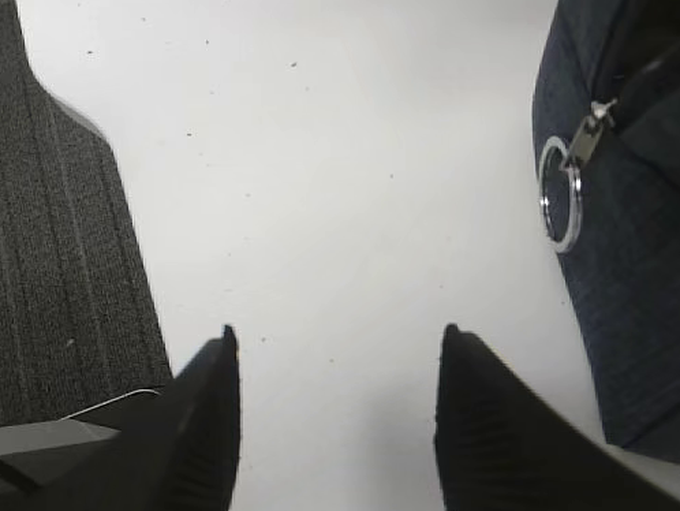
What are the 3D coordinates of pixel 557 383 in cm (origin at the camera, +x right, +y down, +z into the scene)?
(7.0, 4.1, 21.8)

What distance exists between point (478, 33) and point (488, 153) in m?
0.059

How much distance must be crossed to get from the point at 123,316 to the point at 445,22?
0.993 m

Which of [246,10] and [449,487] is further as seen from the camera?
[246,10]

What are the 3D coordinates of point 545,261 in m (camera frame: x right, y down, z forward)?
(0.072, 0.002, 0.234)

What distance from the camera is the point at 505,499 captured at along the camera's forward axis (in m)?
0.084

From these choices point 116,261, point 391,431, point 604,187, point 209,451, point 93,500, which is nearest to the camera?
point 93,500

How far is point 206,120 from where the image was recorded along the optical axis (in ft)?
0.913

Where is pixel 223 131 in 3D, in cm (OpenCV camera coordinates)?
(-4.8, -5.1, 27.5)

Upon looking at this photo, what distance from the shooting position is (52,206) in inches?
50.84

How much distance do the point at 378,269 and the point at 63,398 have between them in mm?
1015

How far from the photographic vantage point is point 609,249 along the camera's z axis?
0.177m

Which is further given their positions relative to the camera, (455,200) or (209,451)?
(455,200)

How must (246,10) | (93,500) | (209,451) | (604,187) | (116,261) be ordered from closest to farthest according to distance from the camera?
(93,500) < (209,451) < (604,187) < (246,10) < (116,261)

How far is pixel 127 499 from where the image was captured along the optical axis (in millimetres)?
74

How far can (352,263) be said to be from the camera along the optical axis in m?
0.244

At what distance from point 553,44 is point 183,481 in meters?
0.151

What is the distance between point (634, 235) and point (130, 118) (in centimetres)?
20.7

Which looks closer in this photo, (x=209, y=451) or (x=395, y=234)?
(x=209, y=451)

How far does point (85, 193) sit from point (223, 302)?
1.145 meters

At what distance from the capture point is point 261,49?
0.290m

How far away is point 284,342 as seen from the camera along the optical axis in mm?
235

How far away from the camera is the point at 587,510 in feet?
0.230
